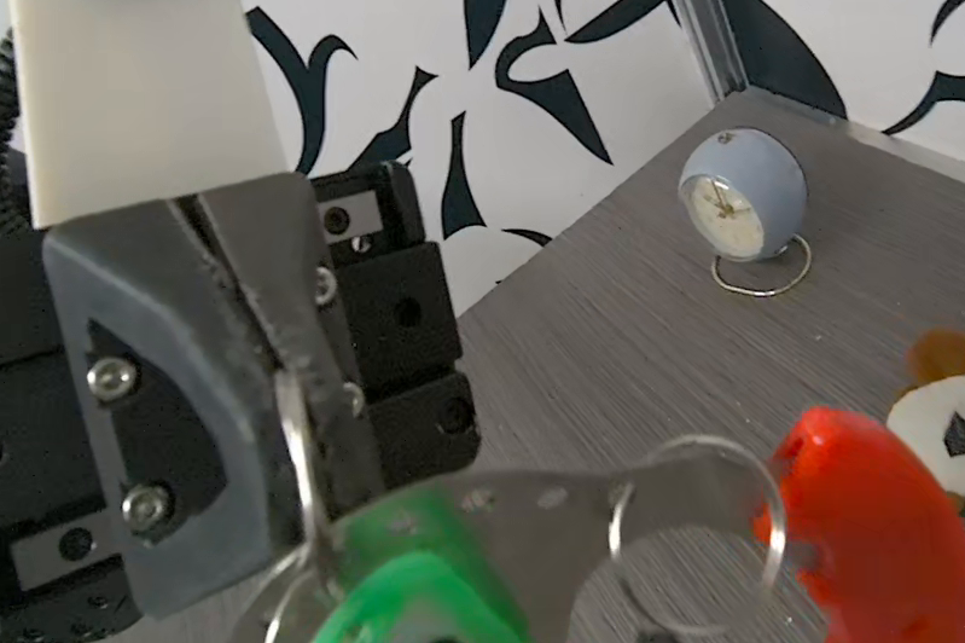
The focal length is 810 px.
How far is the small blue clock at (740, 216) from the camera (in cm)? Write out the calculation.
Real size: about 8.4 cm
Endpoints: (701, 235), (806, 186)
Size in pixels = sqrt((806 - 701)^2 + (235 - 186)^2) = 116 px
Depth = focal length * real size / size in pixels = 810 * 8.4 / 116 = 58.7 cm
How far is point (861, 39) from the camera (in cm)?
64.9
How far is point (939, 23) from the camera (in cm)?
57.4
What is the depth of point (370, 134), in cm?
71.4
